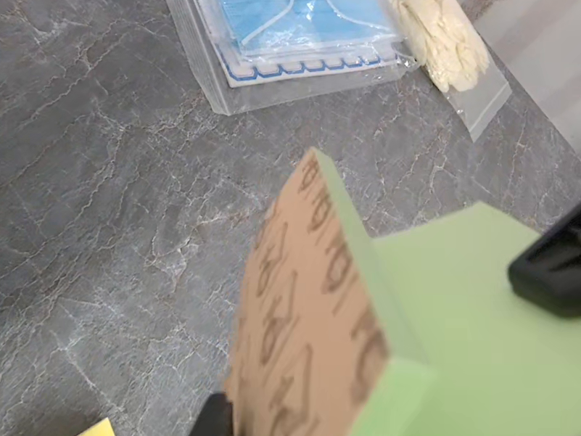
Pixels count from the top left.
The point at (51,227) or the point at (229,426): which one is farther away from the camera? the point at (51,227)
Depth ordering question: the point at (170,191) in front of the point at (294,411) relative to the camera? no
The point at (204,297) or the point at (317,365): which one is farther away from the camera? the point at (204,297)
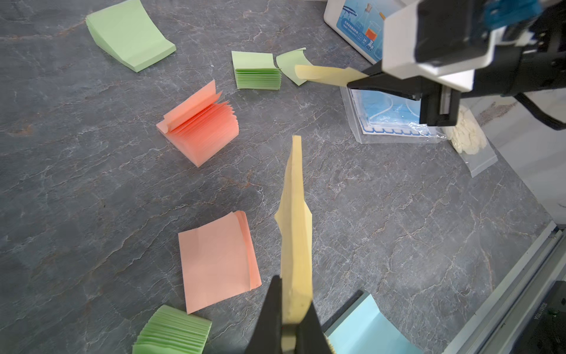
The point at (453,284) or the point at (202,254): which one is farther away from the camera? the point at (453,284)
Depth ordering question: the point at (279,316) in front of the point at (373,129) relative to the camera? yes
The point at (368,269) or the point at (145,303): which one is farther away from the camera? the point at (368,269)
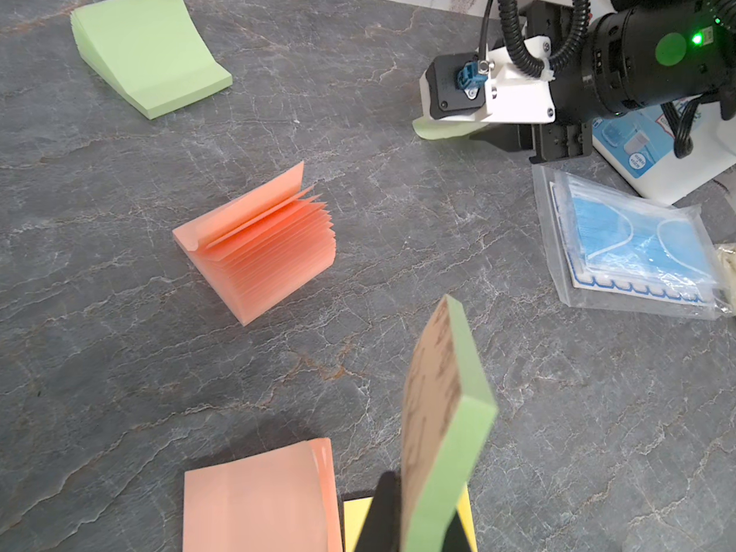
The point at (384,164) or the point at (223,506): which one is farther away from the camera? the point at (384,164)
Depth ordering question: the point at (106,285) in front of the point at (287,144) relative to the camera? yes
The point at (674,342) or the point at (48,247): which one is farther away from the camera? the point at (674,342)
